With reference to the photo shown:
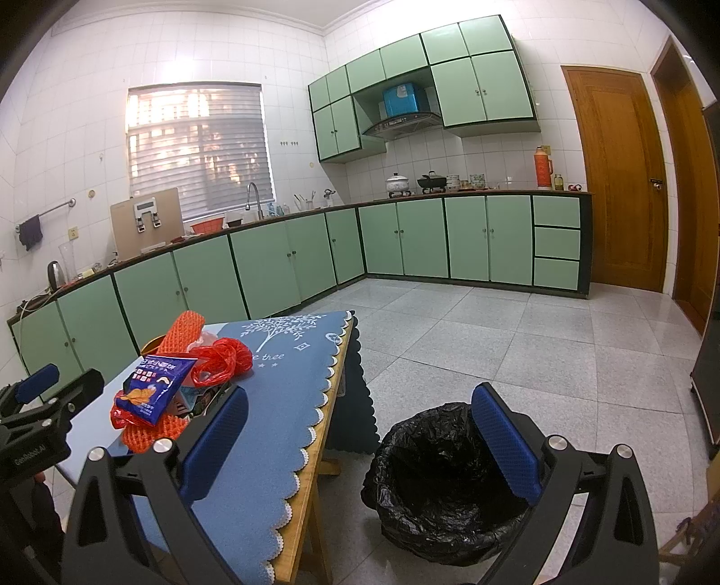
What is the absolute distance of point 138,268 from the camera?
130.3cm

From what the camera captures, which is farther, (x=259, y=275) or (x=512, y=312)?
(x=259, y=275)

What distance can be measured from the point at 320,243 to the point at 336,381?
83.41 inches

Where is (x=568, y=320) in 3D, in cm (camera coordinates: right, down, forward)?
(130.3, 8.3, 137.8)

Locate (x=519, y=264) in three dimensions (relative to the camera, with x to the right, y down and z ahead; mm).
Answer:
(1228, -324, 1864)

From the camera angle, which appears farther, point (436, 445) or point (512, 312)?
point (512, 312)

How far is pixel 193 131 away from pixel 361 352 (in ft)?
7.860

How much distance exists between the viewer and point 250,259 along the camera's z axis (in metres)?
1.922

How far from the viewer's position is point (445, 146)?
2352 millimetres

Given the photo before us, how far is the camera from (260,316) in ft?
6.717

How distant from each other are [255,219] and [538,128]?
2.693 m

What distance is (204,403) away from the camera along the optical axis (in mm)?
312

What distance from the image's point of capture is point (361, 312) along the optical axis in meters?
2.079

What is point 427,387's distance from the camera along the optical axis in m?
1.130

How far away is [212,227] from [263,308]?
742 millimetres

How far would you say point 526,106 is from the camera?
1.388 metres

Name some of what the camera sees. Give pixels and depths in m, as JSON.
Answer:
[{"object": "grey tiled floor", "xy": [518, 342], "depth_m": 1.301}, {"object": "black bag", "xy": [441, 477], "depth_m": 0.531}]

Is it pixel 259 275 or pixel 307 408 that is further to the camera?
pixel 259 275
